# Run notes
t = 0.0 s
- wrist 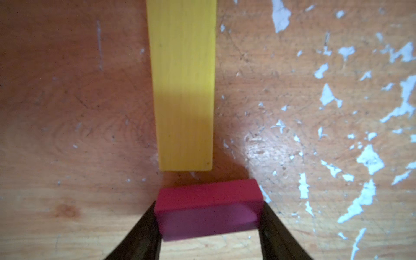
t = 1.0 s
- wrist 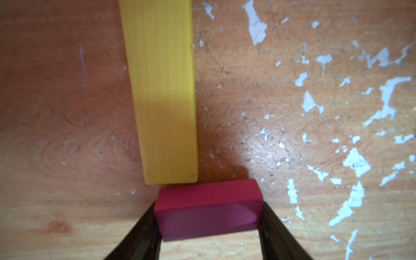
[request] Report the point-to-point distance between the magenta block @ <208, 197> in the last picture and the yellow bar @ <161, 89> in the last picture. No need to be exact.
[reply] Straight line: 6 cm.
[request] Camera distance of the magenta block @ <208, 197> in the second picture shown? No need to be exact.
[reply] Roughly 8 cm from the viewpoint.
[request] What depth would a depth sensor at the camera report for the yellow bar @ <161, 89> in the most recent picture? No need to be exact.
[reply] It's about 7 cm away.
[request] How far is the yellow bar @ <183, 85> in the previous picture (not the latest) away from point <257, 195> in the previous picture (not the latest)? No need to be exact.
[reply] ~7 cm
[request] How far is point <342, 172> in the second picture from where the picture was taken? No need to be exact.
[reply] It's about 10 cm away.
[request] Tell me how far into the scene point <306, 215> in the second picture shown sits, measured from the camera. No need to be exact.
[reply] Somewhere near 11 cm.
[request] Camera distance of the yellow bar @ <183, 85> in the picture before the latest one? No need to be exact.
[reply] About 7 cm from the camera.
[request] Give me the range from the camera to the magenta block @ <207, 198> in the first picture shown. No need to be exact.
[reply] Estimated at 8 cm.
